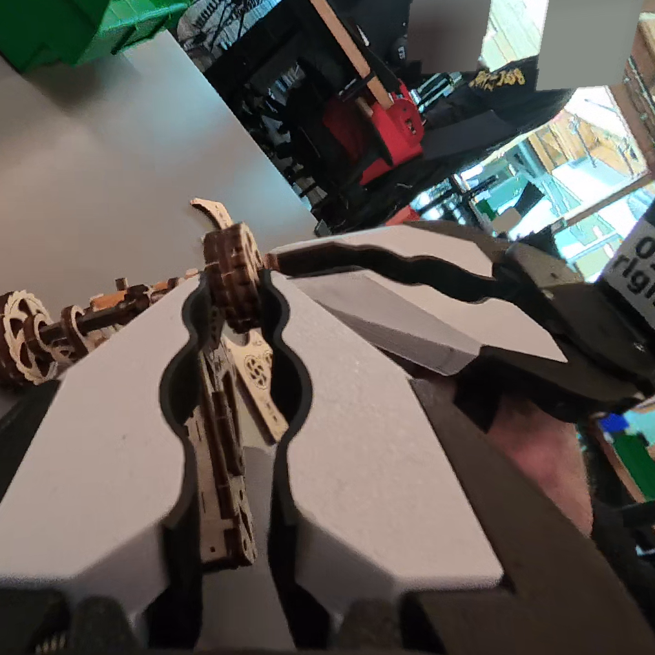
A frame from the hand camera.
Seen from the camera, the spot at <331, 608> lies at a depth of 0.075 meters.
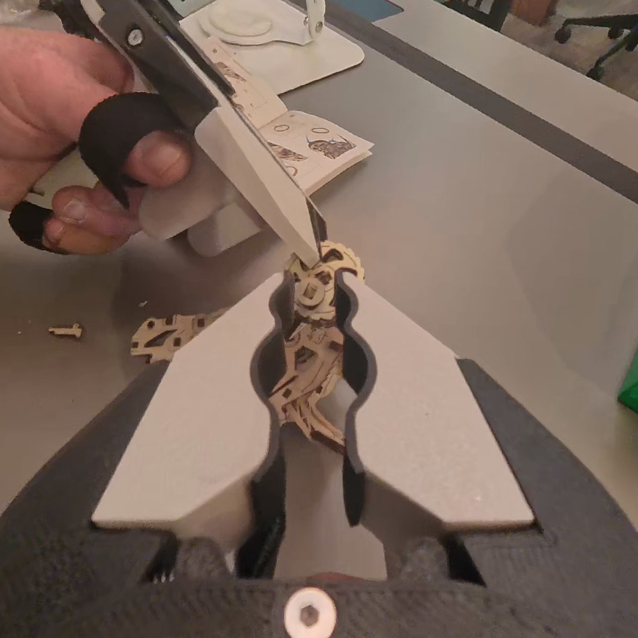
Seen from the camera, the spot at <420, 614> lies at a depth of 0.050 meters.
